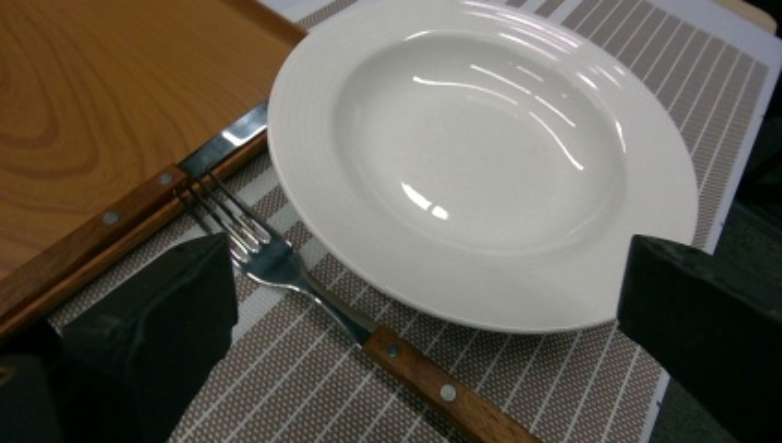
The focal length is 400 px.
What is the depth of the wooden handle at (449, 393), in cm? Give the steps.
Actual size: about 1.3 cm
Opposite edges: (437, 411), (458, 382)
Size in the image = sqrt((458 - 437)^2 + (411 - 382)^2) = 36 px
Distance from the camera = focal length * actual size / size in the image = 400 * 1.3 / 36 = 14.4 cm
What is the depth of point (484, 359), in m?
0.172
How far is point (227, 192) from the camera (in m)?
0.188
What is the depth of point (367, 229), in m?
0.163
